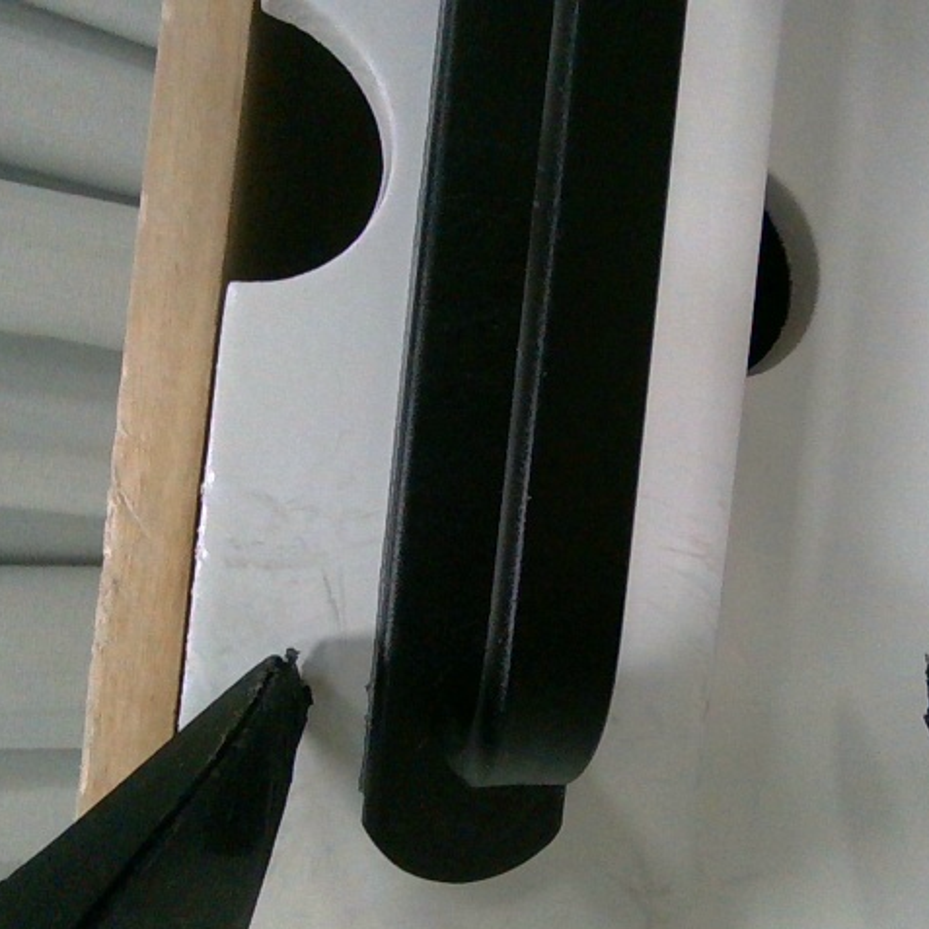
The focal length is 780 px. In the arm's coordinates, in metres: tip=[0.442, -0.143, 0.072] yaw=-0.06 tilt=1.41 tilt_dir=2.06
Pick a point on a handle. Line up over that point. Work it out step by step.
Handle: at (522, 431)
Spot straight below the gripper: (589, 642)
Error right in the picture ≈ 0.018 m, ignoring height (the point only appears left of the landing spot because of the viewpoint)
Error up in the picture ≈ 0.019 m
Picture right, in the arm's axes = (cos(yaw), sin(yaw)) = (cos(-0.06), sin(-0.06)) = (0.998, -0.060)
Picture up, in the arm's axes = (-sin(yaw), cos(yaw)) = (0.060, 0.998)
Move = error right · picture right + error up · picture up = 0.018 · (0.998, -0.060) + 0.019 · (0.060, 0.998) = (0.019, 0.018) m
Goal = tip + move = (0.442, -0.143) + (0.019, 0.018) = (0.461, -0.125) m
Length of the move = √(0.019² + 0.018²) = 0.026 m
Lined up before the move (within 0.02 m)? 0.026 ≥ 0.02, so no
